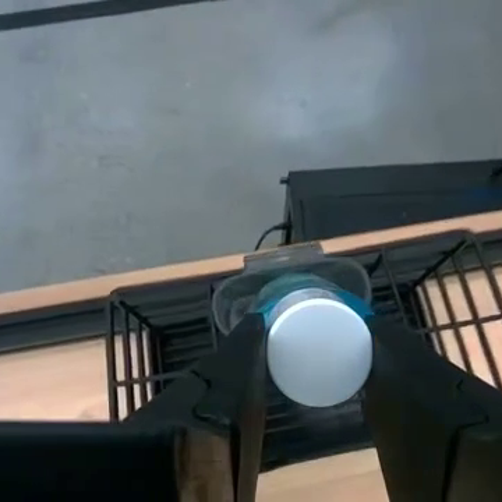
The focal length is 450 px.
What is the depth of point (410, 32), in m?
1.471
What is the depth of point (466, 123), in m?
1.351
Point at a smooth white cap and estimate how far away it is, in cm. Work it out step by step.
Location: (320, 336)
Edges: (319, 299), (319, 406)
Span in the image = 406 - 299 = 107 px
Real span ~ 2.2 cm
Depth = focal length * real span / span in the image = 450 * 2.2 / 107 = 9.3 cm
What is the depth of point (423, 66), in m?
1.423
